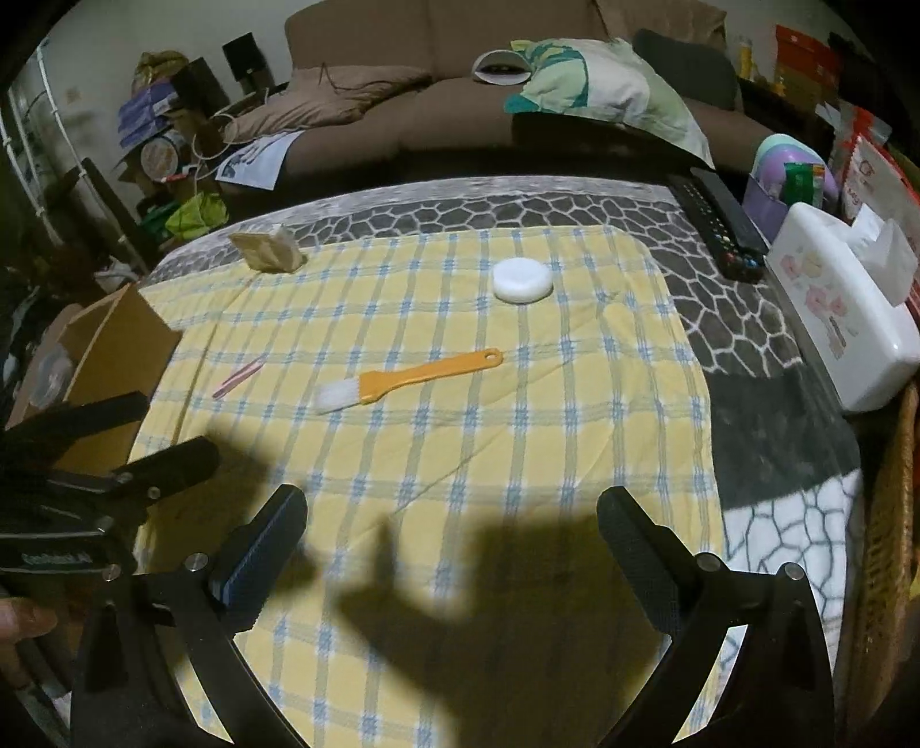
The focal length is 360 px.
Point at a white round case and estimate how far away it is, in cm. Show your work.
Pixel: (522, 279)
Opposite edges: (491, 280), (553, 280)
Size in the image = 553 - 491 = 62 px
Real size ~ 4.4 cm
Distance = focal length * real size / size in the image = 360 * 4.4 / 62 = 25.5 cm
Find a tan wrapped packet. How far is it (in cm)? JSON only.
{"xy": [268, 248], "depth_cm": 28.5}
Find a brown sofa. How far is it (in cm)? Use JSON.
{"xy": [432, 115], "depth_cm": 66.8}
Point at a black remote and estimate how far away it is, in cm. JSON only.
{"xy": [722, 231], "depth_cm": 24.8}
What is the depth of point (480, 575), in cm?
15.4
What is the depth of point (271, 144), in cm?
72.8
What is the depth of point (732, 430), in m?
0.168
